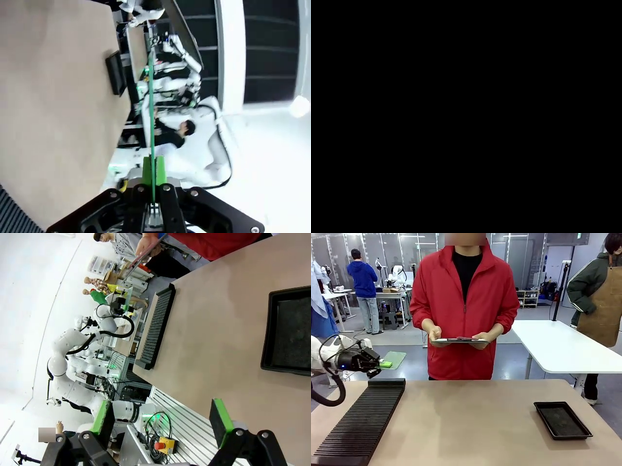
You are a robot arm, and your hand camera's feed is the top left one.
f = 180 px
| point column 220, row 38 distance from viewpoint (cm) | 404.4 |
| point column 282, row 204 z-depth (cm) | 225.6 |
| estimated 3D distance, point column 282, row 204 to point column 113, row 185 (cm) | 303.1 |
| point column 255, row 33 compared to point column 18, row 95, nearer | point column 18, row 95 |
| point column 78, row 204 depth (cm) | 38.1 |
